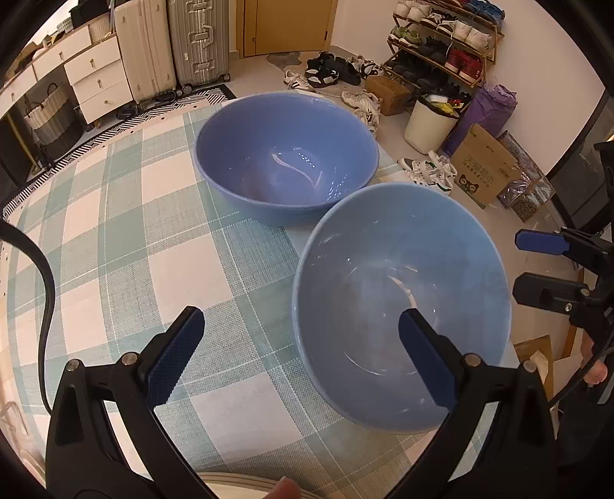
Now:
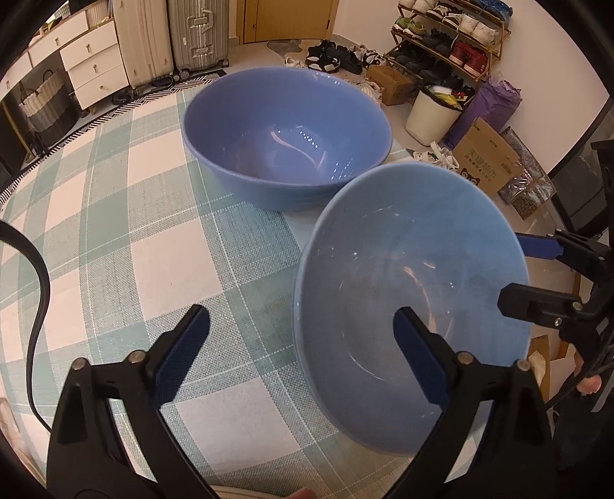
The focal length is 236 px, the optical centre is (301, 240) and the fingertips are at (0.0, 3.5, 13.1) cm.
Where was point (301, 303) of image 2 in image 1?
[298, 307]
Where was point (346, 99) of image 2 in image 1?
[339, 123]
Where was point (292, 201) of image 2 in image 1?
[294, 217]
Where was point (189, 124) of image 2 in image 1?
[200, 149]
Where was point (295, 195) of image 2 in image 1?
[296, 214]
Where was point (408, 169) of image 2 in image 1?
[391, 189]
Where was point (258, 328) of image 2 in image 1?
[265, 329]
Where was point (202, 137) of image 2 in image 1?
[211, 161]
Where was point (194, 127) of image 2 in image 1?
[204, 152]
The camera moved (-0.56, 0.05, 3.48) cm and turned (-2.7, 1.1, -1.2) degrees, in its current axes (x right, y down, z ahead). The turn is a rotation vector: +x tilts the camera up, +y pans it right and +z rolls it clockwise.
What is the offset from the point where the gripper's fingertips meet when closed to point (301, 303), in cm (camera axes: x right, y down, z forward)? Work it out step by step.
In image 1: (298, 307)
Lens distortion: small
With the camera's turn undone = (298, 307) rotated by (2.7, -1.1, 1.2) degrees = (292, 295)
Parallax in x = 292 - 301 = -9 px, too small to triangulate
Estimated depth ≈ 12.9 cm
Right of the camera = (x - centre x) × depth / focal length = (301 - 301) × 12.9 / 236 = 0.0 cm
Down from the camera = (y - centre y) × depth / focal length = (303 - 240) × 12.9 / 236 = 3.4 cm
Offset = (right, down, depth) - fingertips = (0.0, 3.4, 12.9) - (0.0, 3.5, 13.1) = (0.0, -0.1, -0.2) cm
Between the fingers? yes
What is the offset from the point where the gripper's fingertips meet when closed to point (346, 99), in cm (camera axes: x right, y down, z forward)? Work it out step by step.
In image 1: (339, 123)
Lens distortion: too large to triangulate
Estimated depth ≈ 26.7 cm
Right of the camera ≈ 6.0 cm
Down from the camera ≈ -18.6 cm
Offset = (right, down, depth) - fingertips = (6.0, -18.6, 26.7) - (0.0, 3.5, 13.1) = (6.0, -22.1, 13.6) cm
Between the fingers? no
